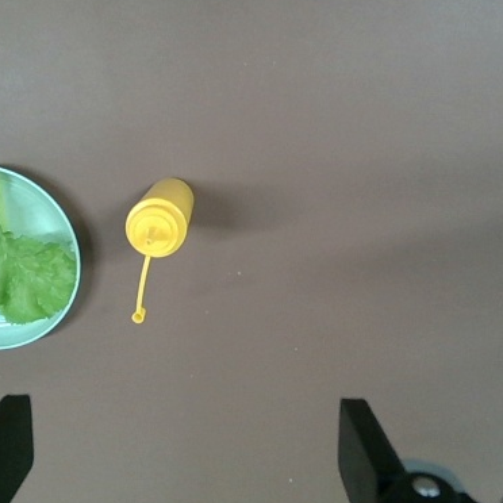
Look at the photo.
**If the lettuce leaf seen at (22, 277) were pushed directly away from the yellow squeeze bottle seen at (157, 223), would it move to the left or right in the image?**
left

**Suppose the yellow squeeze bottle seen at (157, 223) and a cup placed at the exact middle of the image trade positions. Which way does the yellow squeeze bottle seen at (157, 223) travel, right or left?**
right

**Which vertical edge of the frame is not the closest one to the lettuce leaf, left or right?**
right

